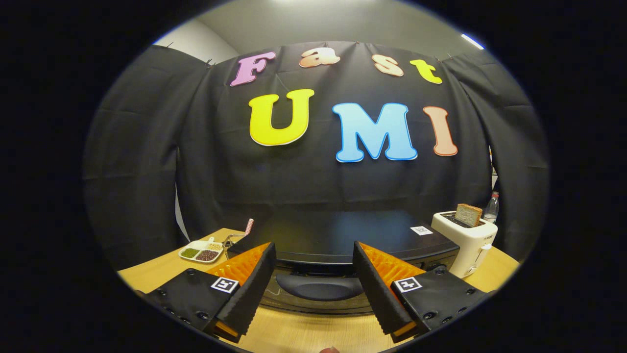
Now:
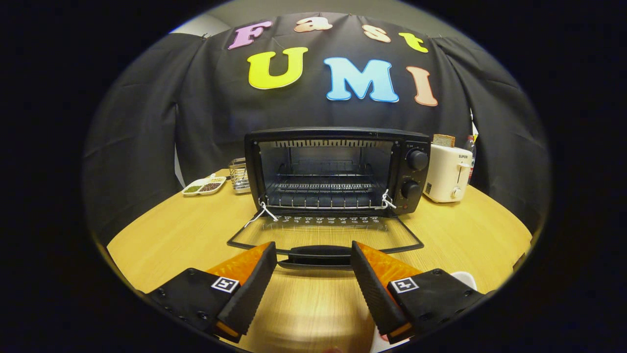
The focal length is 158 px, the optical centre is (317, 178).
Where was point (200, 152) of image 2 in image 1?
[201, 207]
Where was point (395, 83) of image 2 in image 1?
[413, 132]
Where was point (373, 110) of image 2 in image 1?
[389, 171]
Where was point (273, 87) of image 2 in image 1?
[276, 143]
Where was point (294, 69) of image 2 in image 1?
[299, 121]
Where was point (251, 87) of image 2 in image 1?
[252, 141]
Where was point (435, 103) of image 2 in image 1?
[454, 151]
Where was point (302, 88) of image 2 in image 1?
[309, 145]
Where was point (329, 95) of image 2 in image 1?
[339, 156]
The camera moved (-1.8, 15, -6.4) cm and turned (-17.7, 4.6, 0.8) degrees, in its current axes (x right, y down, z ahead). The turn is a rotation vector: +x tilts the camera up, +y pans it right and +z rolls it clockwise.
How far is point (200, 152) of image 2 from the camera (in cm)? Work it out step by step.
Match in image 1: (201, 207)
Lens distortion: too large to triangulate
Estimated depth ≈ 70.1 cm
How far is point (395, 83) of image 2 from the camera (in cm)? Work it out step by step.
Match in image 1: (413, 132)
Lens distortion: too large to triangulate
Estimated depth ≈ 59.4 cm
